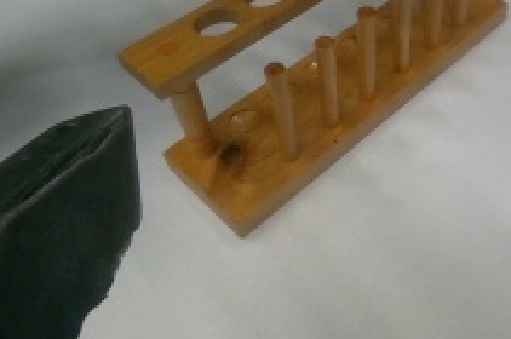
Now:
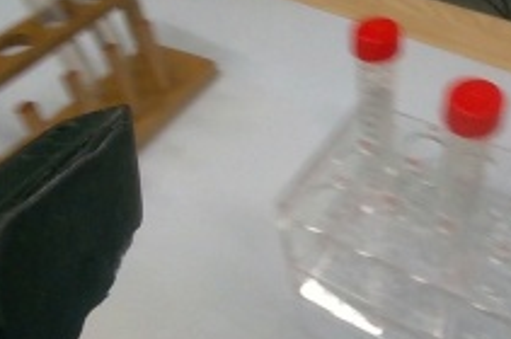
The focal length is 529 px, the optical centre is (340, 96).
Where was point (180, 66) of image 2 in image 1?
[476, 3]
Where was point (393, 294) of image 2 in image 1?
out of view
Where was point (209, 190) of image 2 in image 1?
out of view
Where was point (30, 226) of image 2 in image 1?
on the gripper
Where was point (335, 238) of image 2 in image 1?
out of view
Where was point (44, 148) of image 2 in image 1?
on the gripper
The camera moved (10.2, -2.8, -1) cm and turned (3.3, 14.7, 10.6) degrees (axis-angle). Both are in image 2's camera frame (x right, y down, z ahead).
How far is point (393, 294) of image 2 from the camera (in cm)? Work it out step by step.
In image 1: out of view, so can't triangulate
Depth ≈ 23.4 cm
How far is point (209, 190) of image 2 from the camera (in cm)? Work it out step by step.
In image 1: out of view, so can't triangulate
Depth ≈ 32.2 cm
